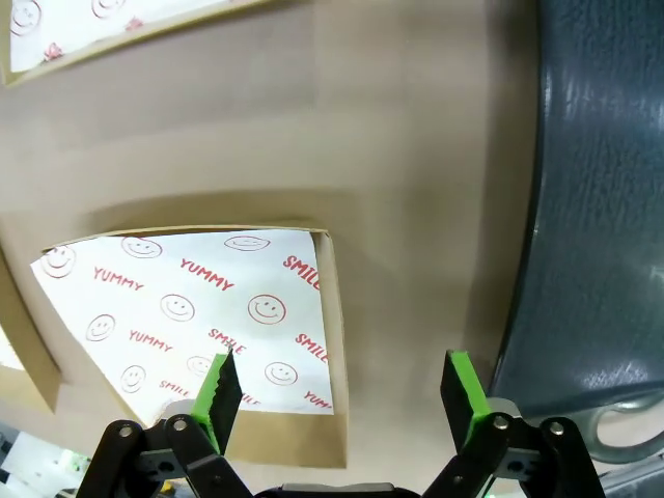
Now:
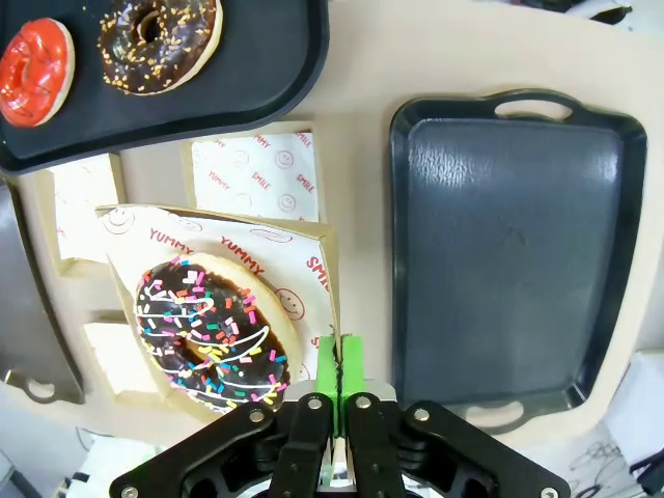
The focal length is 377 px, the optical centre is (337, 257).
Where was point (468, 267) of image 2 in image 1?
out of view
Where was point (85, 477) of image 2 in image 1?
[5, 476]
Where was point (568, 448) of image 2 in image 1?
hidden
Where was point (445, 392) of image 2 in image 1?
[575, 389]
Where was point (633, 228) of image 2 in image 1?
out of view
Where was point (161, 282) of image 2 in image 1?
out of view
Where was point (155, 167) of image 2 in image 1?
out of view
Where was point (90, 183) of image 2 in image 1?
out of view
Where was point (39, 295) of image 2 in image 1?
out of view
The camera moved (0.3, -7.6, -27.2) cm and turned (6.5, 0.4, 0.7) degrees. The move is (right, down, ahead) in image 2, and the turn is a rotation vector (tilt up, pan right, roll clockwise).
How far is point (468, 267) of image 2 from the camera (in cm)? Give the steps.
Match in image 1: out of view, so can't triangulate
Depth ~ 37.9 cm
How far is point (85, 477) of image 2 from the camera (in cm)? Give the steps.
Match in image 1: (5, 476)
Lens distortion: too large to triangulate
Depth ~ 58.5 cm
